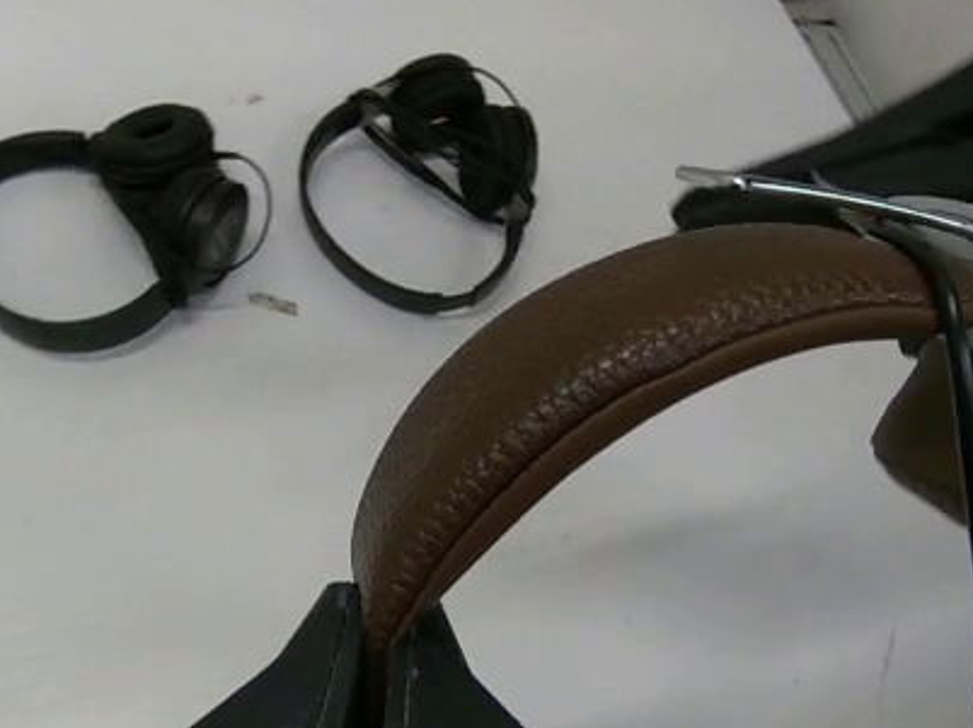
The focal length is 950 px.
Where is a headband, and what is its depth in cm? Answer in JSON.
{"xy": [618, 337], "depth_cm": 10.1}
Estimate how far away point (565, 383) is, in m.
0.103
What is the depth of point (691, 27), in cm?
81.4
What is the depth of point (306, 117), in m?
0.654
